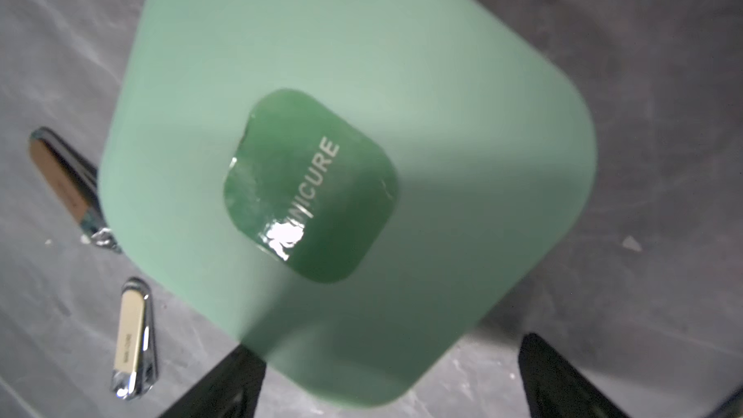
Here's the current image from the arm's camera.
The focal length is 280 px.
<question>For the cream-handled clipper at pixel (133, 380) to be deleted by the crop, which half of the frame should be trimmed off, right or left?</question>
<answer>left</answer>
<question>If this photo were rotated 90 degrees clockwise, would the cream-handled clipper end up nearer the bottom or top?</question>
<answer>top</answer>
